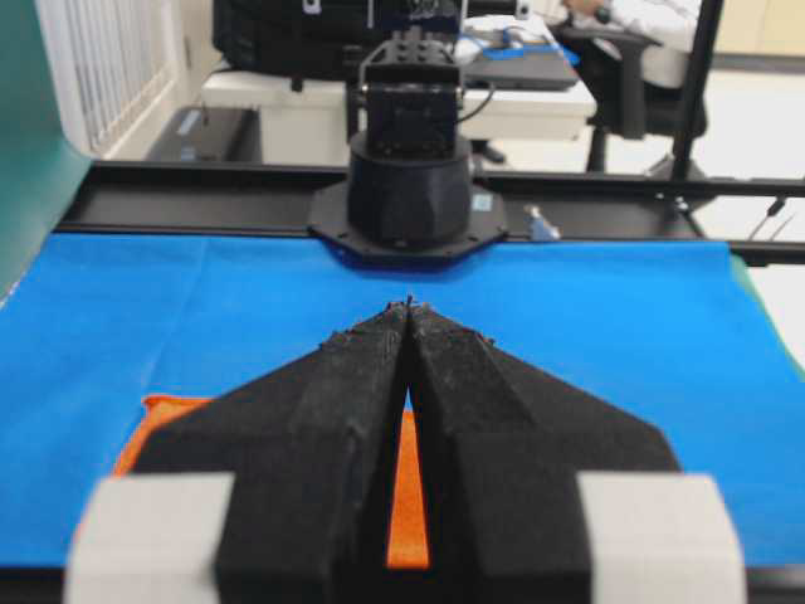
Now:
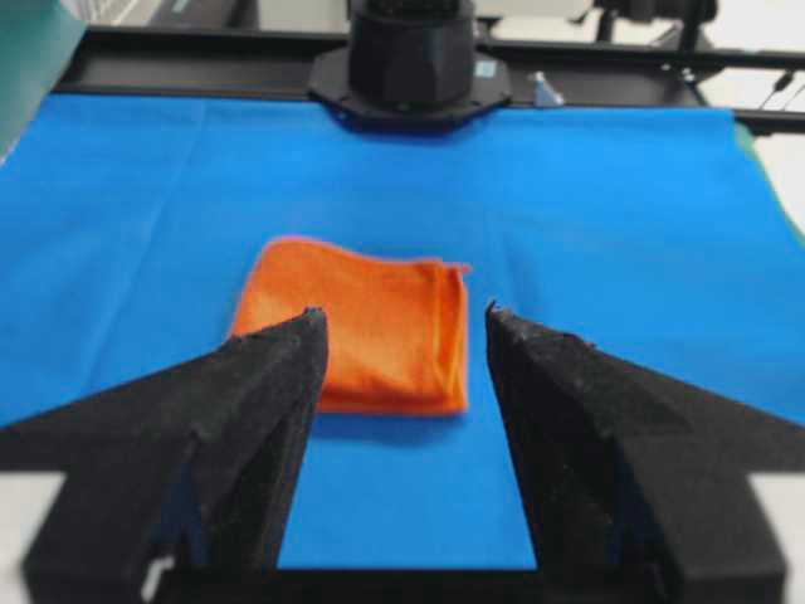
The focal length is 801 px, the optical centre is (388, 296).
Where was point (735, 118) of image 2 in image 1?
[730, 250]
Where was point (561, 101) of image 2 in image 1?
[557, 235]
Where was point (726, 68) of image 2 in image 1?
[718, 196]
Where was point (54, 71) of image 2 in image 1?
[56, 210]
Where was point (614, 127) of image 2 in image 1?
[611, 261]
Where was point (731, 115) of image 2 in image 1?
[727, 247]
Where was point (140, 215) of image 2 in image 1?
[138, 362]
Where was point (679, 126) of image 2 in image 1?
[675, 259]
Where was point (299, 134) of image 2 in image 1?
[299, 272]
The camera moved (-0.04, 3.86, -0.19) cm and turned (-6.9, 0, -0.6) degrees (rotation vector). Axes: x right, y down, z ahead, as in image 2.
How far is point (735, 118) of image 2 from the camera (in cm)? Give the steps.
Match in image 1: (730, 250)
Lens distortion: small
Without the rotation = (730, 250) rotated by (6.9, 0, 0.6) degrees = (736, 156)
Shift in y = 156 − 118 = 38 px
Pixels from centre = 156 − 296 = -140 px
Depth = (focal length × move down − pixels from centre × move ahead) ÷ shift = (801 × 3.86 − (-140) × (-0.19)) ÷ 38 = (3091.86 − 26.6) ÷ 38 = 3065.26 ÷ 38 = 80.7 cm
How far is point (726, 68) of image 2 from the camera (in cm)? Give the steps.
Match in image 1: (718, 196)
Lens distortion: small
Without the rotation = (718, 196) rotated by (6.9, 0, 0.6) degrees = (727, 100)
Shift in y = 100 − 68 = 32 px
Pixels from centre = 100 − 296 = -196 px
Depth = (focal length × move down − pixels from centre × move ahead) ÷ shift = (801 × 3.86 − (-196) × (-0.19)) ÷ 32 = (3091.86 − 37.24) ÷ 32 = 3054.62 ÷ 32 = 95.5 cm
